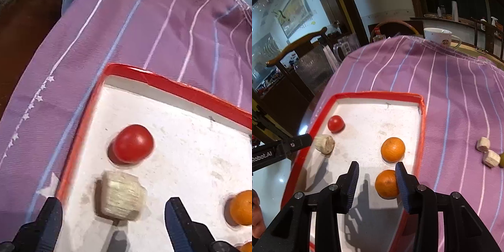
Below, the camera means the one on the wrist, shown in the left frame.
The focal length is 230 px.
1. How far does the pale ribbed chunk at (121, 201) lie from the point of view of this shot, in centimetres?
Roughly 15.3 centimetres from the viewpoint.
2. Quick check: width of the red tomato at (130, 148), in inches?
About 1.6 inches, judging by the image.
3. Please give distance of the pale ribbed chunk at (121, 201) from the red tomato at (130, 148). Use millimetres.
Roughly 45 millimetres in a straight line.
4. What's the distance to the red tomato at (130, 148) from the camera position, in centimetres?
18.0 centimetres.
